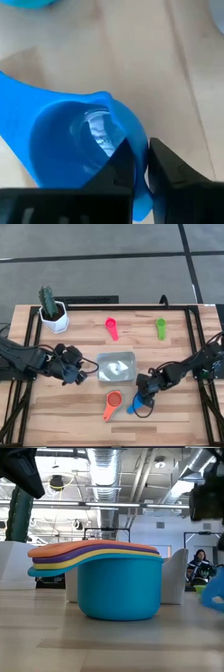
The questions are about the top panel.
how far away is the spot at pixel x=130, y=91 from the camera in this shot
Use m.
0.131 metres
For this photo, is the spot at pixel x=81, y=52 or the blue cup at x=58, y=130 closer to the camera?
the blue cup at x=58, y=130
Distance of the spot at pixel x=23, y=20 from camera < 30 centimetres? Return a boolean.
true
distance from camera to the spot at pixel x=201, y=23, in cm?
11.9 centimetres
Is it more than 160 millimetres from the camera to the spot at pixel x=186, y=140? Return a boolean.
false
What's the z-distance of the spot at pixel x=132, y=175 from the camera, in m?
0.064 metres
